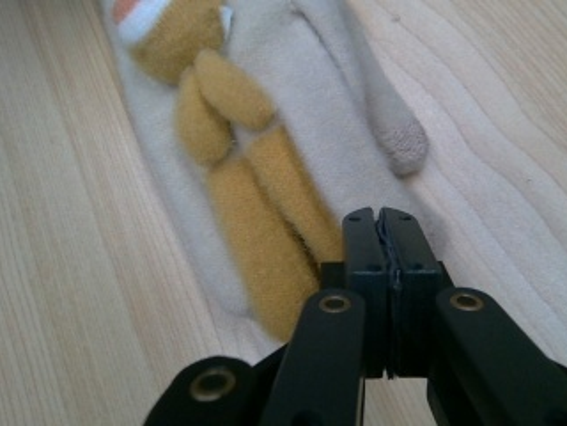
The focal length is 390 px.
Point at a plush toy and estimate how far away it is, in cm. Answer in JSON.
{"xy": [282, 205], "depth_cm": 13.4}
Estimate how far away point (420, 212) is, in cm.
14.3
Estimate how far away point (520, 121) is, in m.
0.15
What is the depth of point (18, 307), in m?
0.14
